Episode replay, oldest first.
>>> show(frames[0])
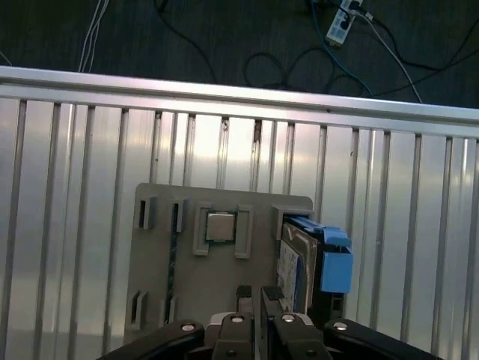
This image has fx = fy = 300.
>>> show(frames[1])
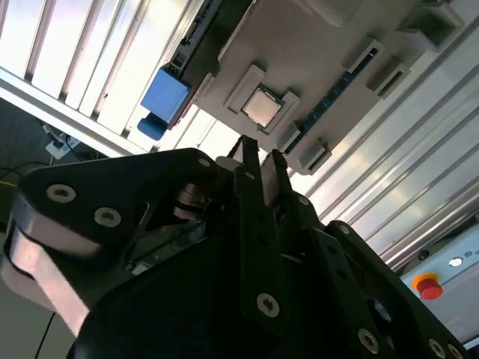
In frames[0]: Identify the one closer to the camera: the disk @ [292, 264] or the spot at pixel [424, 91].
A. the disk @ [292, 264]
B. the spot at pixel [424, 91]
A. the disk @ [292, 264]

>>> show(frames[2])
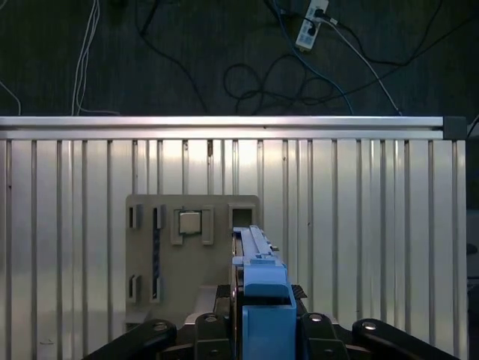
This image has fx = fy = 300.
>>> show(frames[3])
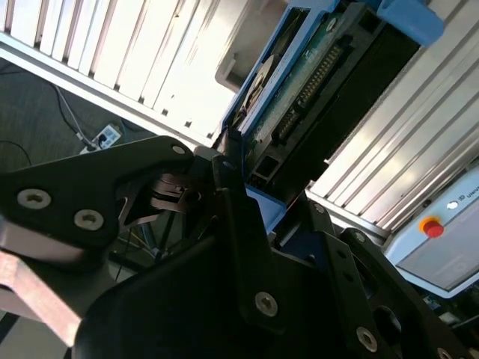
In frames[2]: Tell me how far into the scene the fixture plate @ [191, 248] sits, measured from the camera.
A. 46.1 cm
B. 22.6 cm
A. 46.1 cm

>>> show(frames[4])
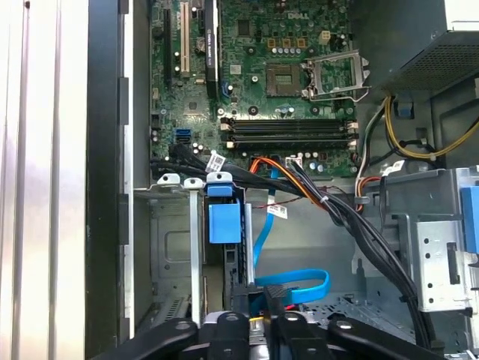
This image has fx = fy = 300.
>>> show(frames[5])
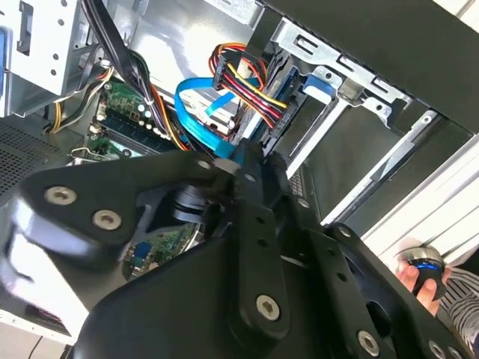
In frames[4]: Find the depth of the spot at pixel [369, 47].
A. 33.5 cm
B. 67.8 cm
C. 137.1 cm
A. 33.5 cm

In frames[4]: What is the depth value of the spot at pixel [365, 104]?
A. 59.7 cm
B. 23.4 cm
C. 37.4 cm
C. 37.4 cm

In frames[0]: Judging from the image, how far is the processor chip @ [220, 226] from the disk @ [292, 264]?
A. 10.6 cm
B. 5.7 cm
A. 10.6 cm

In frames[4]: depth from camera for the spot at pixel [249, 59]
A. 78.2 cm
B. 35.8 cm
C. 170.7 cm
B. 35.8 cm

